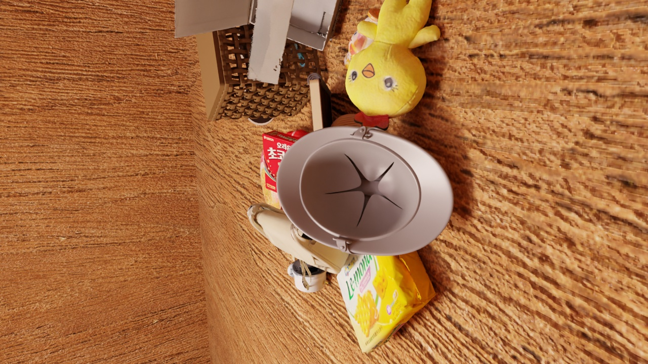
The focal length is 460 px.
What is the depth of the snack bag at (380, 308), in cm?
79.0
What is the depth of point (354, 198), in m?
0.653
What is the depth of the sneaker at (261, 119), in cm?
126.6
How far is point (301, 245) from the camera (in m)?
0.790
